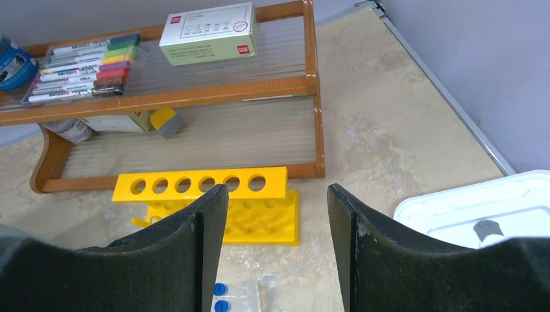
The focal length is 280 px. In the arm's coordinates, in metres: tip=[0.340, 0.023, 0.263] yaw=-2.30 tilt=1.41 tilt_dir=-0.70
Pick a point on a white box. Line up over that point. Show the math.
White box: at (207, 35)
Spot straight below the gripper: (318, 263)
Error right in the image ≈ -0.093 m
Error up in the image ≈ 0.216 m
Image right, in the arm's axes = (cos(yaw), sin(yaw)) = (cos(-2.30), sin(-2.30)) = (-0.666, -0.746)
Image up, in the arm's axes = (-sin(yaw), cos(yaw)) = (0.746, -0.666)
Move = error right × image right + error up × image up = -0.093 × (-0.666, -0.746) + 0.216 × (0.746, -0.666) = (0.223, -0.074) m
Target = tip + move = (0.340, 0.023) + (0.223, -0.074) = (0.563, -0.051) m
Length of the move = √(0.223² + (-0.074)²) = 0.235 m
Lined up already (within 0.02 m)? 0.235 ≥ 0.02, so no
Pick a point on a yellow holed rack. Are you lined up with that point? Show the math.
Yellow holed rack: at (262, 223)
Spot straight below the gripper: (318, 263)
Error right in the image ≈ -0.072 m
Error up in the image ≈ 0.051 m
Image right, in the arm's axes = (cos(yaw), sin(yaw)) = (cos(-2.30), sin(-2.30)) = (-0.666, -0.746)
Image up, in the arm's axes = (-sin(yaw), cos(yaw)) = (0.746, -0.666)
Move = error right × image right + error up × image up = -0.072 × (-0.666, -0.746) + 0.051 × (0.746, -0.666) = (0.086, 0.020) m
Target = tip + move = (0.340, 0.023) + (0.086, 0.020) = (0.426, 0.043) m
Length of the move = √(0.086² + 0.020²) = 0.088 m
Lined up (within 0.02 m)? 0.088 ≥ 0.02, so no
